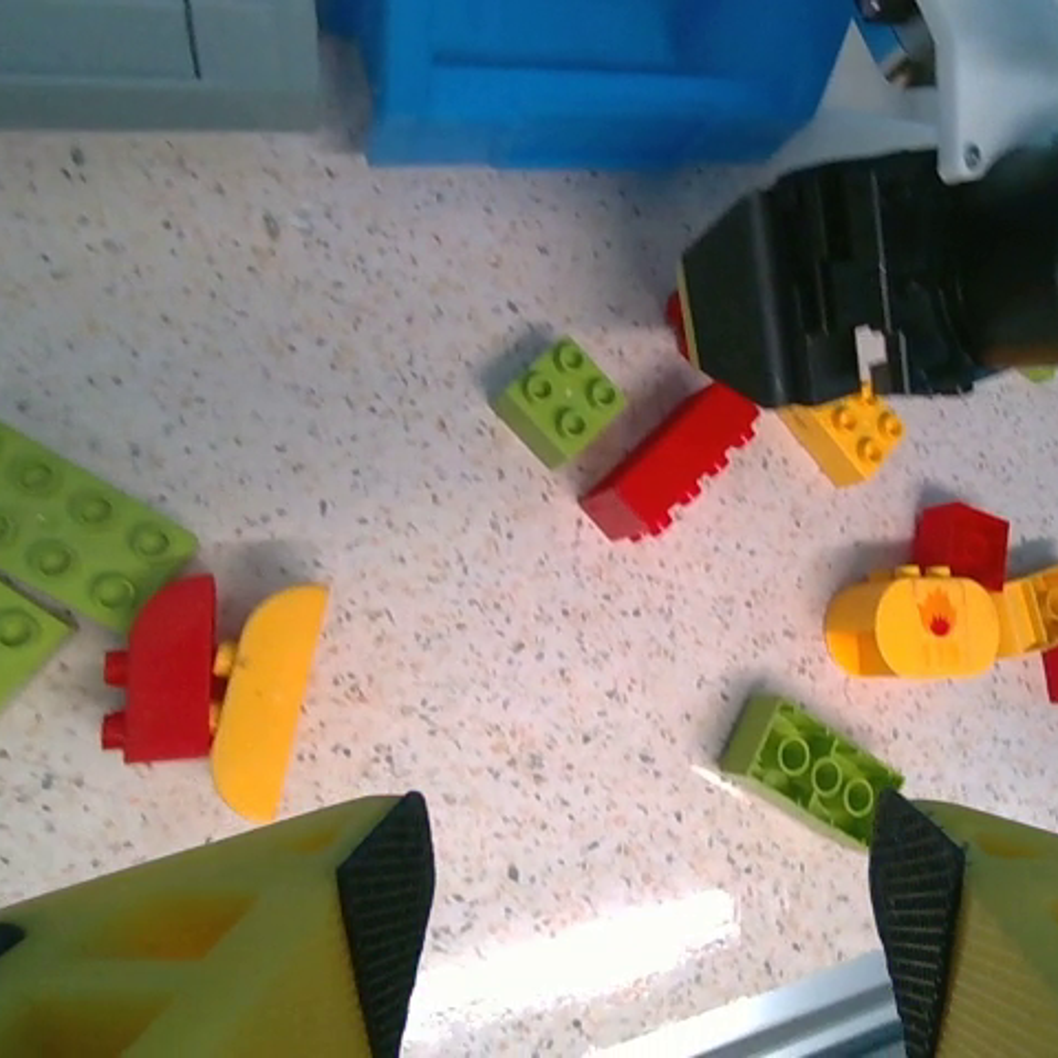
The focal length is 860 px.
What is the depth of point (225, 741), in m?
0.22
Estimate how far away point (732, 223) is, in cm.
23.8
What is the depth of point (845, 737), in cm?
34.0
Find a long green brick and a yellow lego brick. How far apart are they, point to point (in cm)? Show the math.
Long green brick: at (71, 538), depth ≈ 22.1 cm
Yellow lego brick: at (1045, 607), depth ≈ 36.8 cm
Offset across the image ≈ 32.4 cm
Depth offset = 36.8 − 22.1 = 14.7 cm
Total distance = √(offset across the image² + depth offset²) = √(32.4² + 14.7²) = 35.6 cm
